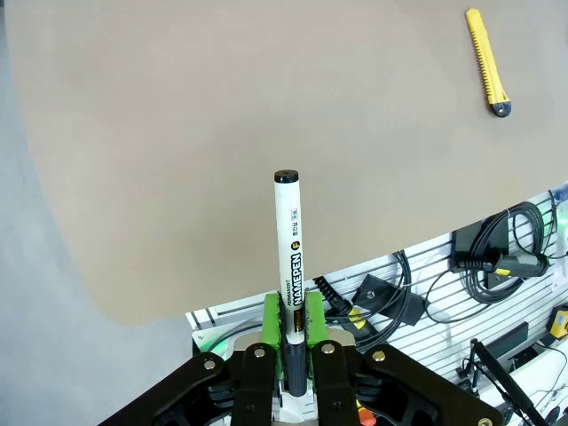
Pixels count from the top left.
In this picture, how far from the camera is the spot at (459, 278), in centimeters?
58.0 centimeters
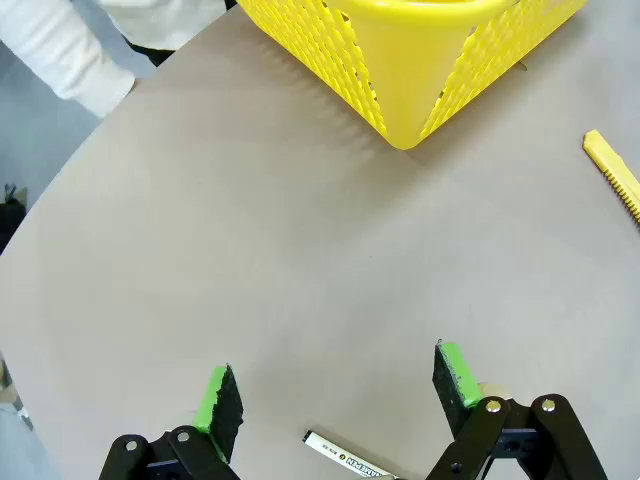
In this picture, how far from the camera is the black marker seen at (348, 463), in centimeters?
22.9 centimeters
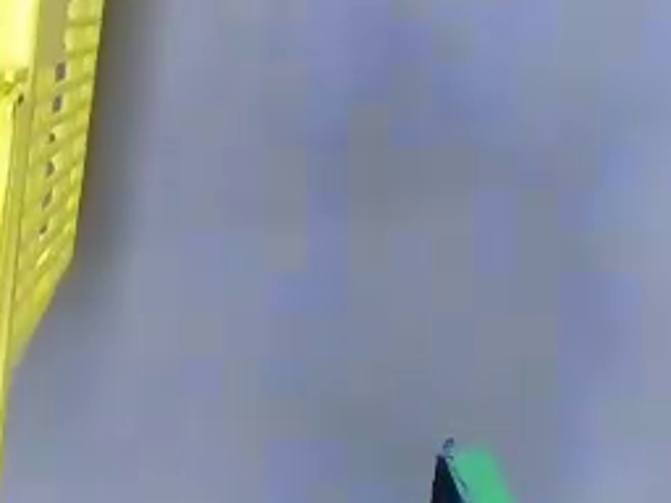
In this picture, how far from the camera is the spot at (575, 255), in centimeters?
41.9 centimeters
